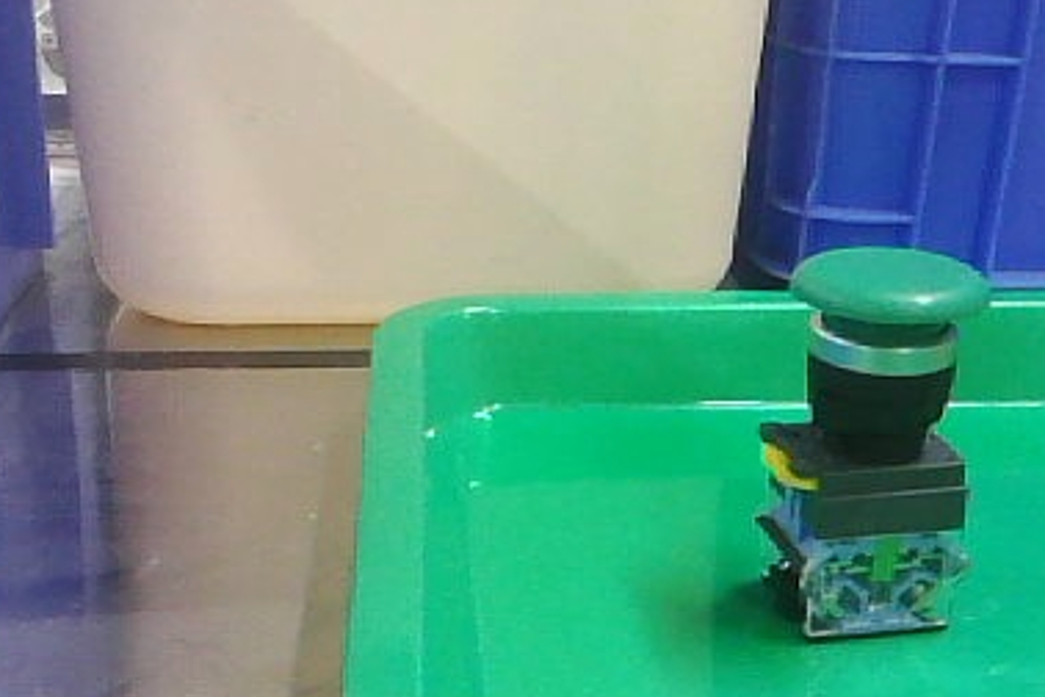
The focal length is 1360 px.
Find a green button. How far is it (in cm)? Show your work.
Pixel: (869, 286)
Edge pixels: (792, 287), (988, 287)
Apparent span = 988 - 792 = 196 px
Physical span ≈ 3.7 cm
Distance = focal length * physical span / apparent span = 1360 * 3.7 / 196 = 25.7 cm
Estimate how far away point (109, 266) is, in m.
0.452
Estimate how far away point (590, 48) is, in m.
0.423
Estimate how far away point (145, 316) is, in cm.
46.3
